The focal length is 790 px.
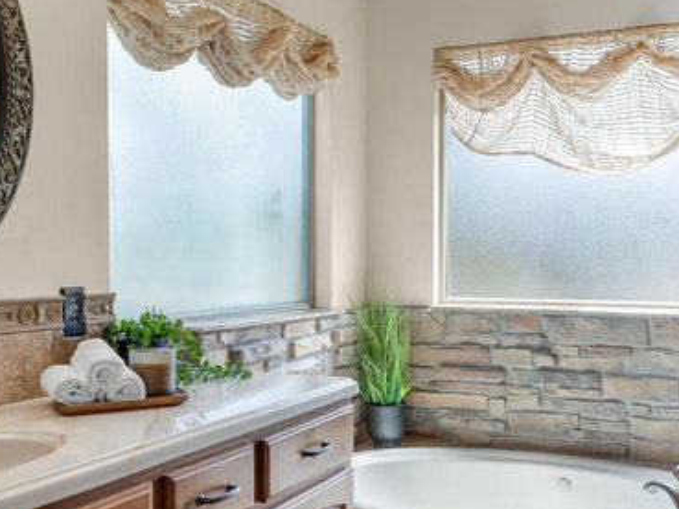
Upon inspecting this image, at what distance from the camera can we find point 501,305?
132 inches

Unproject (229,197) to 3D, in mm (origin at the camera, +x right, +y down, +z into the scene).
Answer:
(-385, -202, 2896)

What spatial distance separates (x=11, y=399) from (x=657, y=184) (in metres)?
2.48

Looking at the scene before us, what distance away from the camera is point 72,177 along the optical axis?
2.11 meters

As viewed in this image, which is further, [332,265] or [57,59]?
[332,265]

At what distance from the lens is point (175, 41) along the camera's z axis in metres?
2.41

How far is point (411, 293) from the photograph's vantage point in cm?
350

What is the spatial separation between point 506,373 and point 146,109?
5.82ft

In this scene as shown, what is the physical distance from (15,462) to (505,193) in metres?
2.38

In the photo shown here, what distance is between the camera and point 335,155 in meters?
3.39

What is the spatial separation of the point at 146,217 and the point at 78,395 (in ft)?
2.76

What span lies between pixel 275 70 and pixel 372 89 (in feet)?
2.50

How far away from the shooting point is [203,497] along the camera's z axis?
5.14ft

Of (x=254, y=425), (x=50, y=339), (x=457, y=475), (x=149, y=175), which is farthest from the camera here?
(x=457, y=475)

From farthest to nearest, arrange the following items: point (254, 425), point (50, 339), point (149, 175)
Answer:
point (149, 175) → point (50, 339) → point (254, 425)

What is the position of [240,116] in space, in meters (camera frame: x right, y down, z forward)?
(-0.35, -0.51, 2.97)

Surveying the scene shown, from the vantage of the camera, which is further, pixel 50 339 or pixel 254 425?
pixel 50 339

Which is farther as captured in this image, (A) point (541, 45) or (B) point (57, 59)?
(A) point (541, 45)

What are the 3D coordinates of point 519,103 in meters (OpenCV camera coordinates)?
(0.77, -0.64, 3.31)

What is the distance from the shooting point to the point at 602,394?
3077 millimetres

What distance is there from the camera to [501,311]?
3.28 meters

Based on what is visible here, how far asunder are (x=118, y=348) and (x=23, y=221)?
38cm

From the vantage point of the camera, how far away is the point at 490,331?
130 inches
